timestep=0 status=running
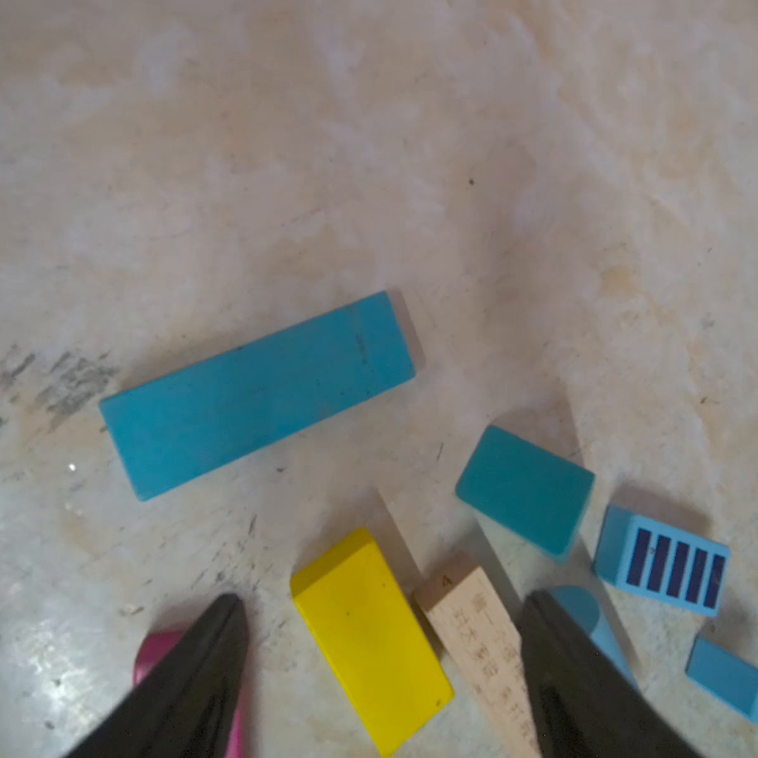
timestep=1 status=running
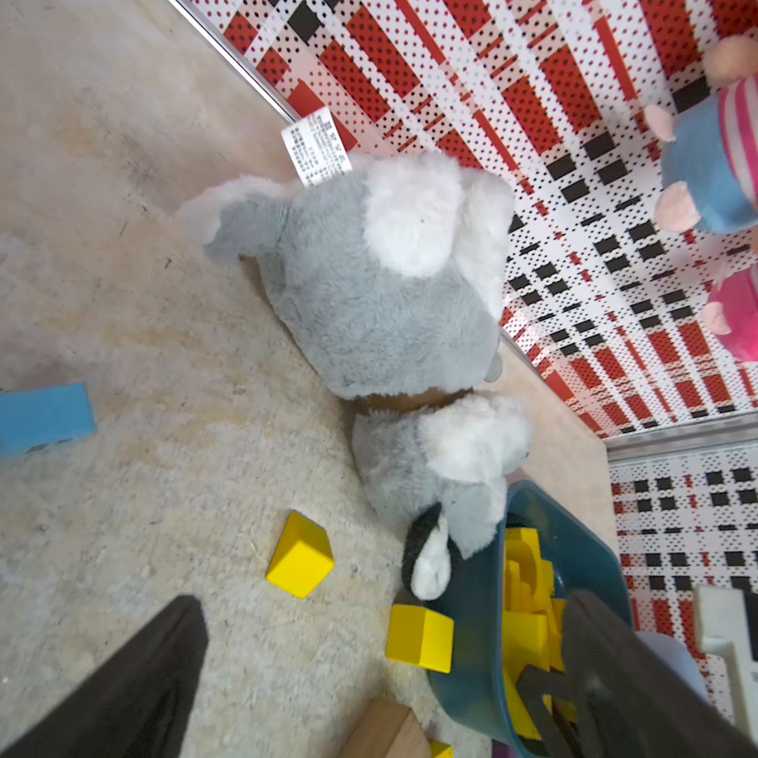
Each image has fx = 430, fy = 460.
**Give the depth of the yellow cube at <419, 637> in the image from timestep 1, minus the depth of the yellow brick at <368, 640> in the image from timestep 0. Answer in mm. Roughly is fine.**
129

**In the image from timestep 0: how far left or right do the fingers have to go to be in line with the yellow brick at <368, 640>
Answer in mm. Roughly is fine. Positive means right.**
-4

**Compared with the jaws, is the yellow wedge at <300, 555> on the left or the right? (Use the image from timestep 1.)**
left

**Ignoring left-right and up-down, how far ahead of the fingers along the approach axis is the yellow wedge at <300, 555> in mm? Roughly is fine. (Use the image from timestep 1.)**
102

